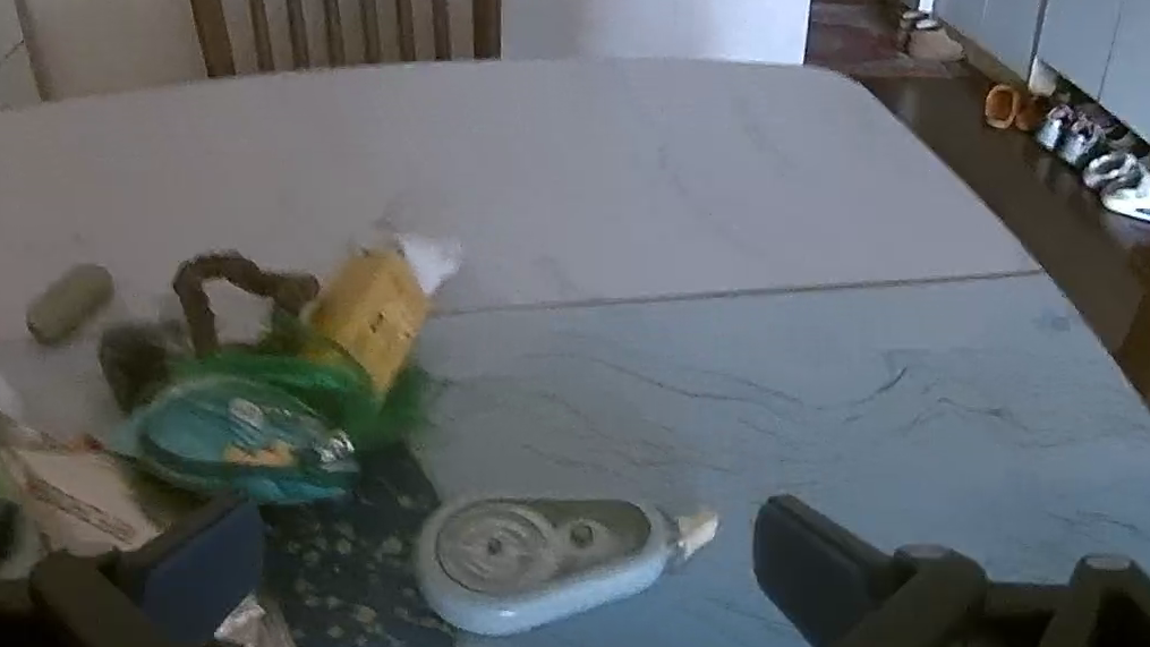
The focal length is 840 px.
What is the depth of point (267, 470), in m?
0.258
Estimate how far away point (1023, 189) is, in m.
1.971
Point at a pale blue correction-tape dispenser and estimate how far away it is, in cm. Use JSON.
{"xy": [544, 555], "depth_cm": 25.7}
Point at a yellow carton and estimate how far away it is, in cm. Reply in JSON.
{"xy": [373, 317], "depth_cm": 31.8}
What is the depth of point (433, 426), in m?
0.324
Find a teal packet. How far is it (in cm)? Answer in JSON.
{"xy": [235, 434], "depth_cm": 25.4}
